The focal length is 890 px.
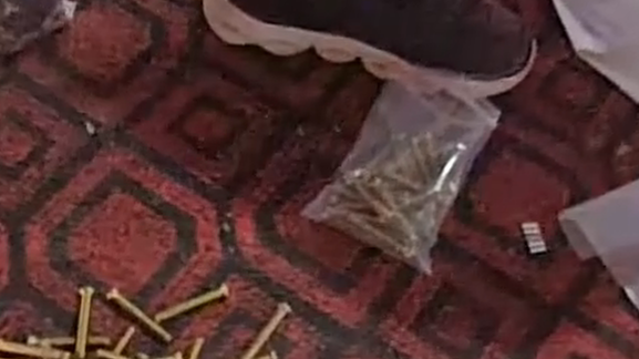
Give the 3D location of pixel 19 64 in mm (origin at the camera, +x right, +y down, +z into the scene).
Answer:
(-235, -90, 679)

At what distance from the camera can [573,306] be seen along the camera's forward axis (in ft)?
2.061

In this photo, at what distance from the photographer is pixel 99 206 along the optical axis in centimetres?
63.2

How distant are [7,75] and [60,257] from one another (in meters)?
0.163

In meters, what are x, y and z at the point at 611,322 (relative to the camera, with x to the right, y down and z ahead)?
(0.200, 0.099, 0.625)

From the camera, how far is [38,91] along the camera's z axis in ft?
2.201

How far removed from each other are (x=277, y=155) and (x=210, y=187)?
2.21 inches

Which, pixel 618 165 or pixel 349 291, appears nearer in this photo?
pixel 349 291

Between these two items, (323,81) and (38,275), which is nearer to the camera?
(38,275)

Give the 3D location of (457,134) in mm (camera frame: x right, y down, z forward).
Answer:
(102, -33, 666)

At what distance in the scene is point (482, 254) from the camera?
64.6cm

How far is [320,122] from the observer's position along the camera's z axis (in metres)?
0.679

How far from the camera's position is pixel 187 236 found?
24.73 inches

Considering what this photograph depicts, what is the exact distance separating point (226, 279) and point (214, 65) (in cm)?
18.1

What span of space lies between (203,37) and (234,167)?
0.119m

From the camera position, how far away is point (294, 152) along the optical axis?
664 mm

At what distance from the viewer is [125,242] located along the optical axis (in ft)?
2.035

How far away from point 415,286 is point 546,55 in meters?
0.233

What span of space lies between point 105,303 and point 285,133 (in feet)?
0.614

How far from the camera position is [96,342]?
0.580m

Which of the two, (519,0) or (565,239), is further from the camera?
(519,0)
